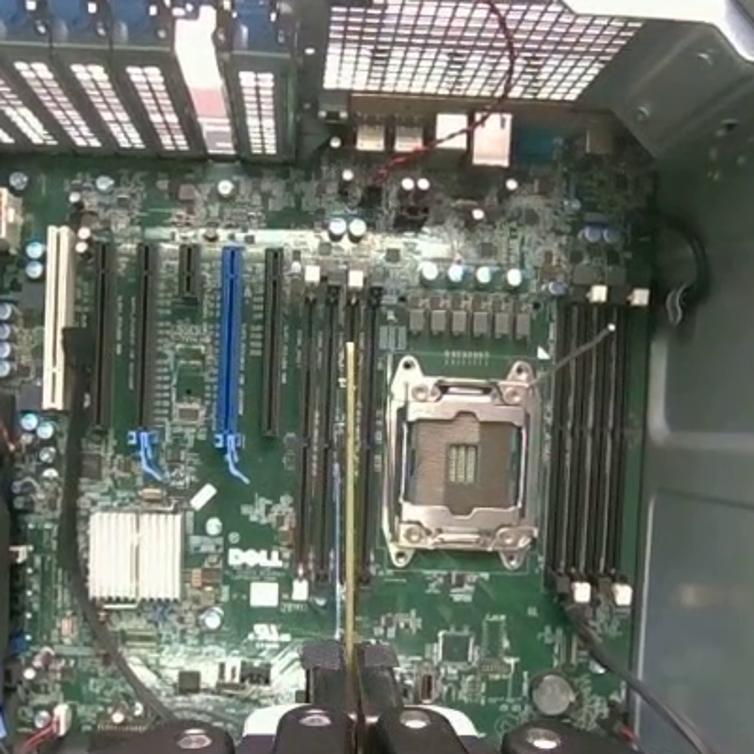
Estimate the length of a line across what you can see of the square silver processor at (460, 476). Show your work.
True size ≈ 8.4 cm
Opposite edges: (459, 550), (463, 379)
Apparent size = √((463 - 459)² + (550 - 379)²) = 171 px
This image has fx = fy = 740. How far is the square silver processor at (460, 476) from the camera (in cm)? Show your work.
Depth = focal length · true size / apparent size = 740 · 8.4 / 171 = 36.4 cm
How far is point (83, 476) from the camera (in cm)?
36.5
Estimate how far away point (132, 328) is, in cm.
36.2
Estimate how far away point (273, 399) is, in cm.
36.2
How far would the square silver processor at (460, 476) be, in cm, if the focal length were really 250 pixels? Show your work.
Depth = focal length · true size / apparent size = 250 · 8.4 / 171 = 12.3 cm
